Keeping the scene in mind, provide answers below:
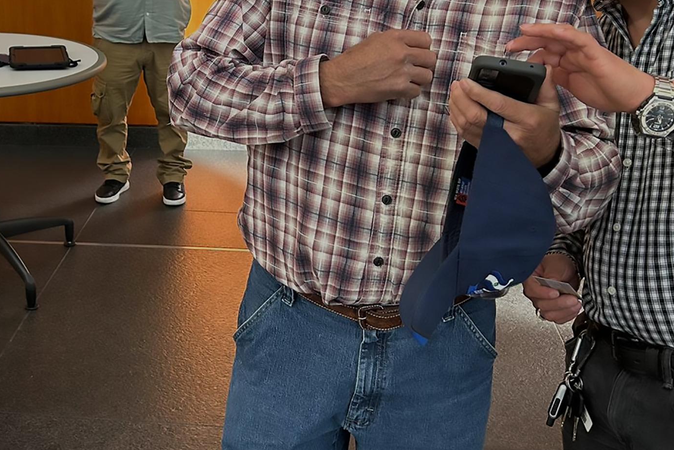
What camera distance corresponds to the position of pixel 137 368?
11.6ft

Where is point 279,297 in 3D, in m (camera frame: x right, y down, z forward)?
(-0.10, 0.12, 1.71)

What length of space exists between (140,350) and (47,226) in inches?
48.6

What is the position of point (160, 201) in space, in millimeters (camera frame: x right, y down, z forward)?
(-944, -121, 5410)

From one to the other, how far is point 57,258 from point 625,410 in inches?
129

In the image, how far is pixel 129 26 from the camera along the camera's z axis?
5.17 metres

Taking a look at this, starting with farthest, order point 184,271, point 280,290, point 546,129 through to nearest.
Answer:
1. point 184,271
2. point 280,290
3. point 546,129

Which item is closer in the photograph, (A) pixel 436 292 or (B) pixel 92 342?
(A) pixel 436 292

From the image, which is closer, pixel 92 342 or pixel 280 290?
pixel 280 290

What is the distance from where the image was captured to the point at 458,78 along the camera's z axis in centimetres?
160

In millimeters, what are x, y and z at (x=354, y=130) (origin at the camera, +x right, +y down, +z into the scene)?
(25, -148, 1602)

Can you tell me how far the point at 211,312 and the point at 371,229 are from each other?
2.52m

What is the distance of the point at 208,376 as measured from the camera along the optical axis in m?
3.52

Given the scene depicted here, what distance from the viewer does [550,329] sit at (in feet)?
13.3

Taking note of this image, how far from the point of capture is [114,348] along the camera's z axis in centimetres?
367

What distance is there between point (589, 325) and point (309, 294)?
48cm

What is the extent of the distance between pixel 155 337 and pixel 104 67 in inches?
58.9

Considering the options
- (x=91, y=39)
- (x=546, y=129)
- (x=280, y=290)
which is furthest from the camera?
(x=91, y=39)

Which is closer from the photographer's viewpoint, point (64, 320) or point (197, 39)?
point (197, 39)

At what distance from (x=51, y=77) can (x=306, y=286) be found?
8.12ft

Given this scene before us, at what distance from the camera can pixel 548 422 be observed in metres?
1.86

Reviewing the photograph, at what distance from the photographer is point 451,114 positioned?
142 centimetres

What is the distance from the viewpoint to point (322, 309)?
1.67m
